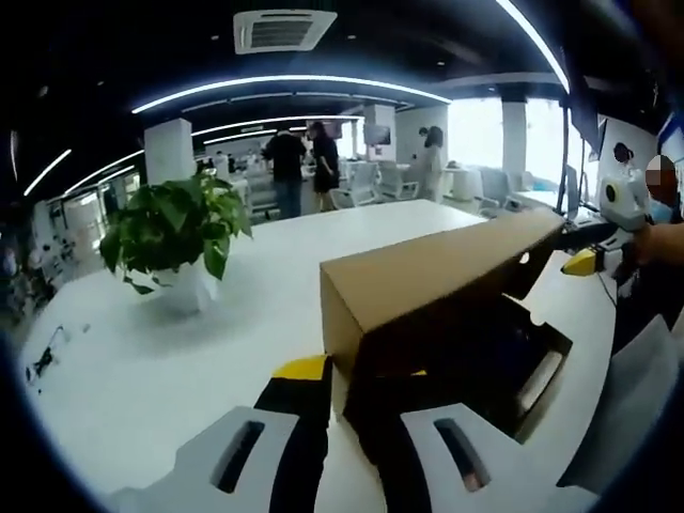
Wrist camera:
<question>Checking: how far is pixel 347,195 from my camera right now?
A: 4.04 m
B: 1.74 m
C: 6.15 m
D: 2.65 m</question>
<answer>D</answer>
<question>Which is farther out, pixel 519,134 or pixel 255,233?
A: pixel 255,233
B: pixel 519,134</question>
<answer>B</answer>
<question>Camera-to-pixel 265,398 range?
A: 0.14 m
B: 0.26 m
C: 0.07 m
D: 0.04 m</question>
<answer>C</answer>
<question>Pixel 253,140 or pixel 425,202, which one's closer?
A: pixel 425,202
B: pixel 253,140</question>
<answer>A</answer>
